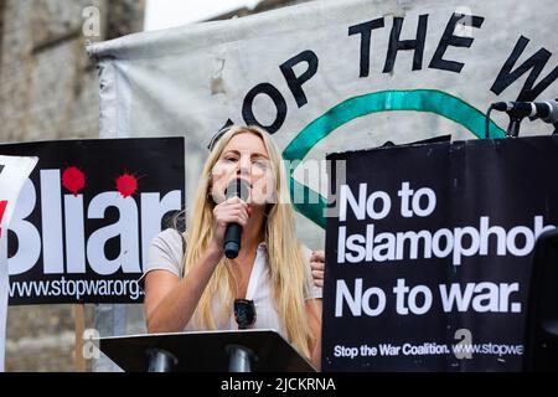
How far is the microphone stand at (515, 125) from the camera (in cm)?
568.8
